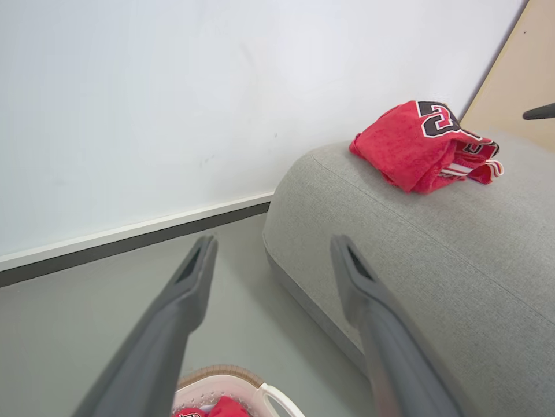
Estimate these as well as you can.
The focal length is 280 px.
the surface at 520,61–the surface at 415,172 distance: 131.8 cm
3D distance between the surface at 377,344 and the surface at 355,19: 81.3 cm
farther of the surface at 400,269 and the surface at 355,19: the surface at 355,19
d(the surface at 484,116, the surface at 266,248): 137.3 cm
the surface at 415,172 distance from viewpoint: 39.0 cm
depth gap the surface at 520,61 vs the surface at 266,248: 61.5 cm
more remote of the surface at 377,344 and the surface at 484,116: the surface at 484,116
